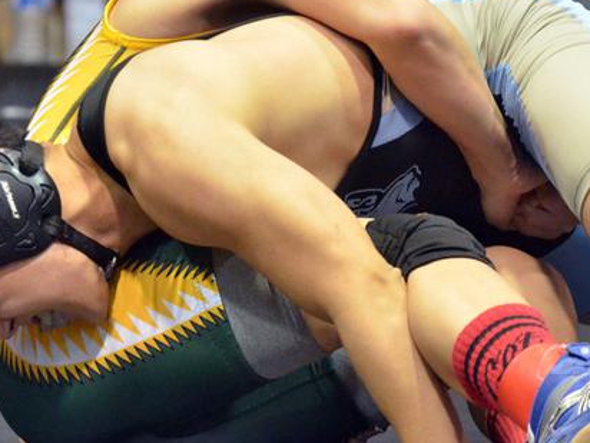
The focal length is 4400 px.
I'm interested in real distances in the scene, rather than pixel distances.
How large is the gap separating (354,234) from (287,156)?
42 centimetres

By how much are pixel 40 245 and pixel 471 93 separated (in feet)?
1.98

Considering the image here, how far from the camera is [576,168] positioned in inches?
198

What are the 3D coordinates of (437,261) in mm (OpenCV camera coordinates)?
(151, 42, 4655)

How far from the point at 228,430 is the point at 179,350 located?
154mm

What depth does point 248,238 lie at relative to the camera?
15.1 ft

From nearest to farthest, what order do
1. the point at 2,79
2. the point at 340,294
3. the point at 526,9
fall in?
the point at 340,294 < the point at 526,9 < the point at 2,79

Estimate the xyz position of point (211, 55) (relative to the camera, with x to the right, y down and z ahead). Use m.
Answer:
(-0.09, -0.18, 4.86)

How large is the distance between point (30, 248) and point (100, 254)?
0.18 meters

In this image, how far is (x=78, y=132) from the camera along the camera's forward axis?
4.93m

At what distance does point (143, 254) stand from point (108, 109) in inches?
11.0

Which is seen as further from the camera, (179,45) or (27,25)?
(27,25)

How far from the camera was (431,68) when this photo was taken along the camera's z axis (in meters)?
5.05

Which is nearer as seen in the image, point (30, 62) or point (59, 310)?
point (59, 310)

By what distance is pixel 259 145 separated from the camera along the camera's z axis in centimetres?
464

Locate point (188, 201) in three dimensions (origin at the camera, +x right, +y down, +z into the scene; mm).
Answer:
(-112, -21, 4635)

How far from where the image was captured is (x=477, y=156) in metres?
5.26

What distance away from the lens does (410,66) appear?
198 inches

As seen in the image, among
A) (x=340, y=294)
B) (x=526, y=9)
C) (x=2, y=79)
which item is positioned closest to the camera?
(x=340, y=294)

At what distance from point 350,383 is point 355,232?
465 mm

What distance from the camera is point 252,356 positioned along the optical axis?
4.87 meters

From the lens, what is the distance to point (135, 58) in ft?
16.1
